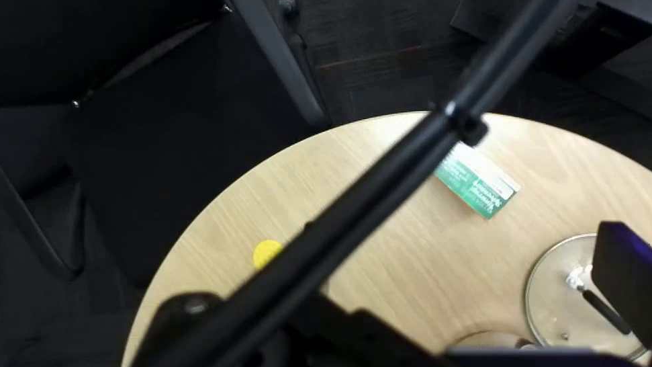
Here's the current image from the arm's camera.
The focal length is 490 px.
Is pixel (339, 190) nearer the camera than pixel (195, 87), or is it the reverse? Tell me briefly.
That would be pixel (339, 190).
How much is the distance from pixel (114, 105) to pixel (339, 190)? Tell me briefly.
Straight line: 60.3 centimetres.
Pixel (468, 174) vs pixel (54, 210): is the first one nearer the camera? Return a boolean.
True
Which sits in front relative to the camera, pixel (114, 105) or pixel (27, 132)? Tell me briefly.
Going with pixel (114, 105).
Find the depth of pixel (565, 275). Tell me briefly.
Approximately 59.5 centimetres.
How much distance lies between pixel (54, 210) and pixel (27, 132), point to point? Tell me briefly.
It's about 20.4 centimetres.
